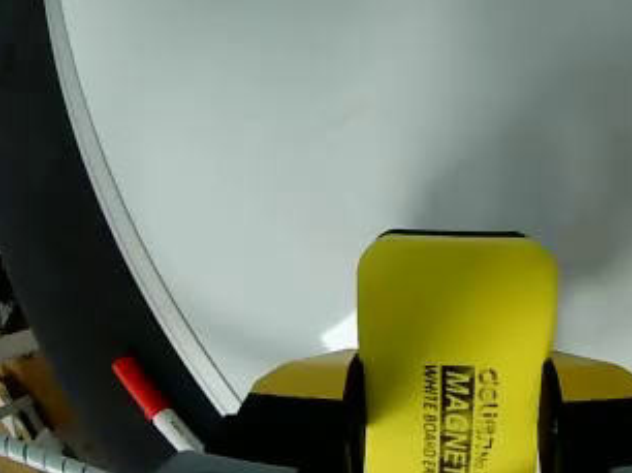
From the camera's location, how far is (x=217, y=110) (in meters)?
0.187

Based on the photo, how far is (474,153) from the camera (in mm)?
149

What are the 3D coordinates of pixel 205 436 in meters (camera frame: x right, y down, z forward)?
(-0.069, 0.112, 0.225)

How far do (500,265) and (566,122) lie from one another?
0.081m

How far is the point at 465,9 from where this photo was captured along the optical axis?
0.143 m

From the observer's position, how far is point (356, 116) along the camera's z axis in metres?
0.164

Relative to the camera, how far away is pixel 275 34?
6.80 inches

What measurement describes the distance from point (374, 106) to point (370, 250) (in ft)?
0.261

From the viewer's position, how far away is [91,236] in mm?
233

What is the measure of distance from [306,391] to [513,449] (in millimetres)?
52

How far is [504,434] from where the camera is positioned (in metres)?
0.092

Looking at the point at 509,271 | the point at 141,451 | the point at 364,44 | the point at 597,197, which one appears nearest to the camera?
the point at 509,271

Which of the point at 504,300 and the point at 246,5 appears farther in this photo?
the point at 246,5

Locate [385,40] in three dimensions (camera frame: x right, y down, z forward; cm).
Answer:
(2.4, -7.6, 15.6)

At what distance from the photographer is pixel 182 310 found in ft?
0.678

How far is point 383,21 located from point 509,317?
123 mm

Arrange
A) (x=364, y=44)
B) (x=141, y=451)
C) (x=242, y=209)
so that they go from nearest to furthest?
(x=364, y=44)
(x=242, y=209)
(x=141, y=451)

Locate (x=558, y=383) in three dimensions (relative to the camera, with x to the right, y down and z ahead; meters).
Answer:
(0.050, 0.034, 0.081)

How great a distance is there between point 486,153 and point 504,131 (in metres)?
0.011

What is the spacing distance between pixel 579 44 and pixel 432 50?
0.057m

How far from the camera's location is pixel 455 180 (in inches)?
6.01

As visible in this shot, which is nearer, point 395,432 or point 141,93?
point 395,432
